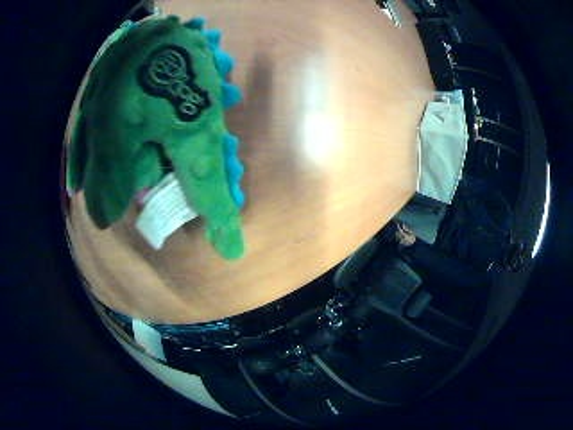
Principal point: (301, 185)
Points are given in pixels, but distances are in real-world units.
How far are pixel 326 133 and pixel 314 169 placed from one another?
0.044m

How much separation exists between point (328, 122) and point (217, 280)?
0.235 m

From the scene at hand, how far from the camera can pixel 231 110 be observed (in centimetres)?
9.2

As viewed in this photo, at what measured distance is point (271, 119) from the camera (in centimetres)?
11.2

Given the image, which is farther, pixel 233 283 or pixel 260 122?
pixel 233 283

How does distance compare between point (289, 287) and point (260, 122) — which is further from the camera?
point (289, 287)

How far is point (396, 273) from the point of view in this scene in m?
0.893

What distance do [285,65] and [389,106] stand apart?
8.41 inches

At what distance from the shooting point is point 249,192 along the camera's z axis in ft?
0.396

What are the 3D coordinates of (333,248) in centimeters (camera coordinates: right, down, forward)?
(5.7, 11.9, 22.5)

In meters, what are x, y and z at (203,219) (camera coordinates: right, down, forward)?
(-0.091, 0.034, 0.102)

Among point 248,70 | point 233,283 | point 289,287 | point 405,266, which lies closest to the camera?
point 248,70

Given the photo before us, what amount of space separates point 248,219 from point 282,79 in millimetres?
140

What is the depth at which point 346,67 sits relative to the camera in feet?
0.440

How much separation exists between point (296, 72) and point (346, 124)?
8.8 cm

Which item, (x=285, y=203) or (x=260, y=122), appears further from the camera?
(x=285, y=203)

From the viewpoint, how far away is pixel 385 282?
895 millimetres

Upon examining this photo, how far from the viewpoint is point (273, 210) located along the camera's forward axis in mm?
140

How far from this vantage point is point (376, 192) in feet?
0.827

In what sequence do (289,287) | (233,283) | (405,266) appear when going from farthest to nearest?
(405,266)
(289,287)
(233,283)

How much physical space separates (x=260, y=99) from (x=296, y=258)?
0.667 feet

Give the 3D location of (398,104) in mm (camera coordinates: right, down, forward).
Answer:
(209, -170, 224)

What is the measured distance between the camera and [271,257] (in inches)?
6.15
